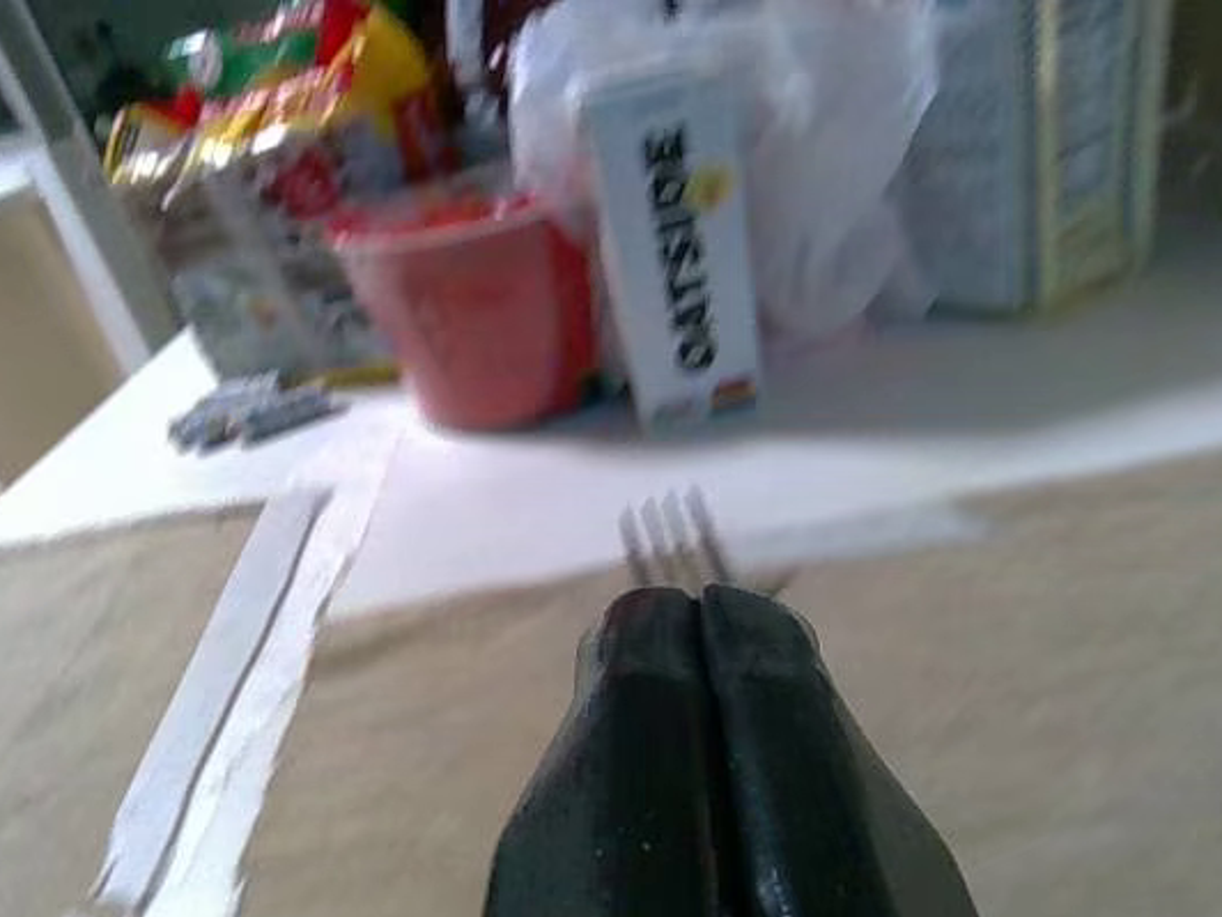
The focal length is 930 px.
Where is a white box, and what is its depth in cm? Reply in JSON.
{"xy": [662, 125], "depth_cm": 27.9}
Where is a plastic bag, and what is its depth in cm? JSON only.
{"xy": [834, 74], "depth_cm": 27.9}
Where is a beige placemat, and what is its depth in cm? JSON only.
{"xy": [1101, 688], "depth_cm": 19.2}
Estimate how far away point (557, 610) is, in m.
0.26
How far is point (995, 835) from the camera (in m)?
0.17
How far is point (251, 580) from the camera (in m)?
0.31
